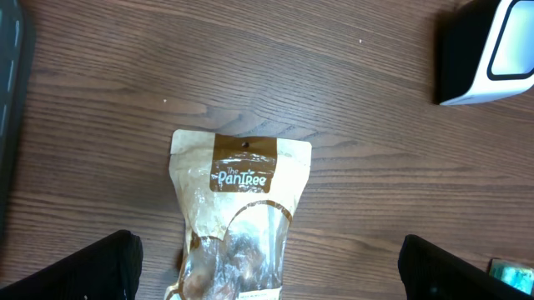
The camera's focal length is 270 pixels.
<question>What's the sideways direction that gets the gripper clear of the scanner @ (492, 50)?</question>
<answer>left</answer>
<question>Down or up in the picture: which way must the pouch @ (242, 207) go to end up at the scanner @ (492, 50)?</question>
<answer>up</answer>
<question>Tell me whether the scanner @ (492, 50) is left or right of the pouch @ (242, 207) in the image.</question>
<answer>right</answer>
